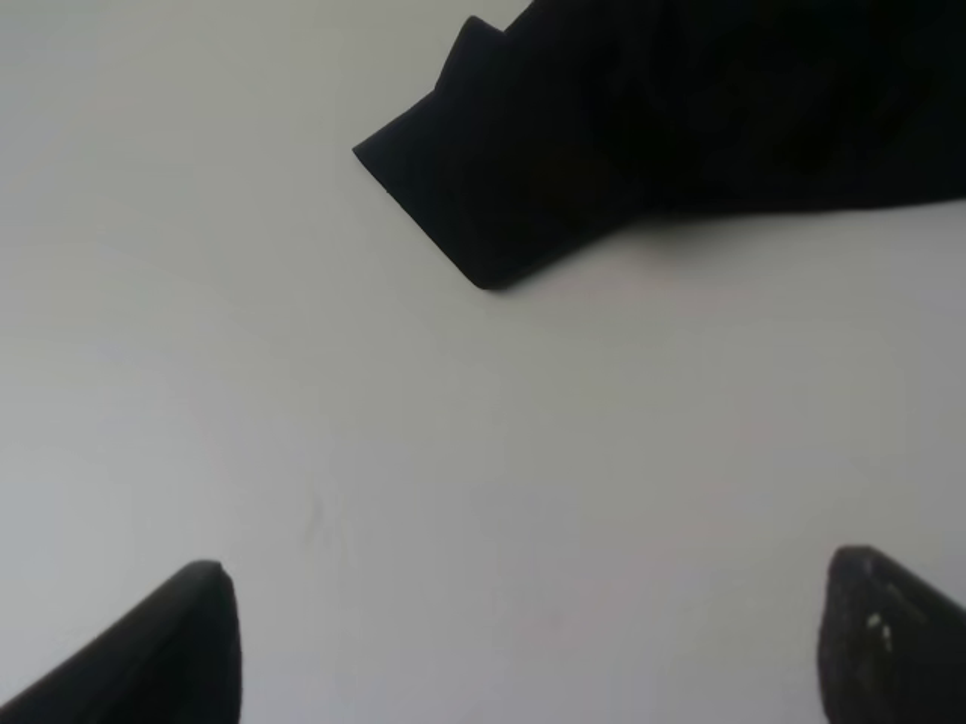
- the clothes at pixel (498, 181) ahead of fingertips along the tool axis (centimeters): 31.3
